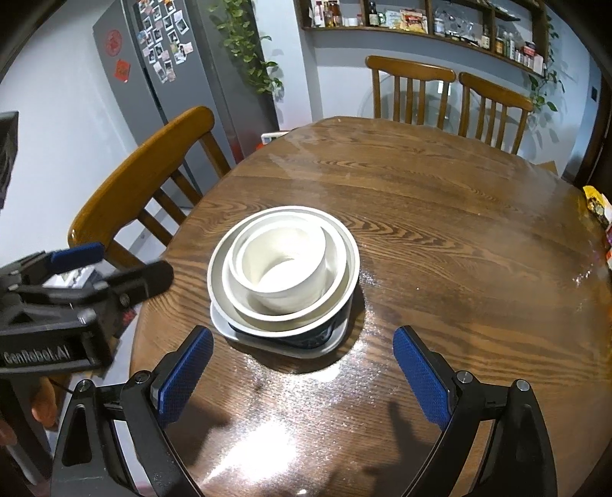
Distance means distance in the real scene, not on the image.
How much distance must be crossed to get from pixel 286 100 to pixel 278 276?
51.67 inches

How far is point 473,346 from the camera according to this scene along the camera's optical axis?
19.5 cm

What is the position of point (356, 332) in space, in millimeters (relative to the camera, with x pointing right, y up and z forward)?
(55, -73, 230)

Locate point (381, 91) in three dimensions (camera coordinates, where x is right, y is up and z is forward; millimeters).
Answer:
(417, 902, 959)

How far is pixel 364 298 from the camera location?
25.1 cm

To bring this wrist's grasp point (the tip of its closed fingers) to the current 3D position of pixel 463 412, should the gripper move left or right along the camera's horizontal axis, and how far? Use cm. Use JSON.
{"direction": "right", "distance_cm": 5.1}

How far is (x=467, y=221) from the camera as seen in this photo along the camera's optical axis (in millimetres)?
294

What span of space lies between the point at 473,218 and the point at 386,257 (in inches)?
6.95

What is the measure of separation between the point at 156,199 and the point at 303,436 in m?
0.487

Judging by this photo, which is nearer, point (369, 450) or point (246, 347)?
point (369, 450)

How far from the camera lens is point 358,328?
0.232 m

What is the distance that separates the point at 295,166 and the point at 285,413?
0.399m

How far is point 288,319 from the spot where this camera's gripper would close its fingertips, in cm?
5.0

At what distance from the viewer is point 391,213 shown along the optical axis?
32.0cm

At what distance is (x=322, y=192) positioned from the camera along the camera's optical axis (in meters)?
0.364

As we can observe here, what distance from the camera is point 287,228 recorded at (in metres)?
0.226

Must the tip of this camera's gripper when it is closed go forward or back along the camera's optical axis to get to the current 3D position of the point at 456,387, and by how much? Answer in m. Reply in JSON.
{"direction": "back", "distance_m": 0.065}

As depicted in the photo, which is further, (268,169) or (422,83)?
(422,83)

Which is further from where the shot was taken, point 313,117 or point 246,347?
point 313,117

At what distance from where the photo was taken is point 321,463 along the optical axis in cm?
15.6

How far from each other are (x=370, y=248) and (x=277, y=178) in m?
0.219

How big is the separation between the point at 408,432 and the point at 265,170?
1.517ft

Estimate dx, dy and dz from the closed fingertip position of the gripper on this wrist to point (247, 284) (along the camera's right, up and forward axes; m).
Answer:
(-0.044, 0.019, 0.050)

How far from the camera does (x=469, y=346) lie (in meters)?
0.196

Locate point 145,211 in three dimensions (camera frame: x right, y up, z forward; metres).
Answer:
(-0.308, 0.098, 0.382)

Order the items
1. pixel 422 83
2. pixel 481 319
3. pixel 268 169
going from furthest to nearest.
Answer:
pixel 422 83 > pixel 268 169 > pixel 481 319

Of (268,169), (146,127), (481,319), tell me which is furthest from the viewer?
(146,127)
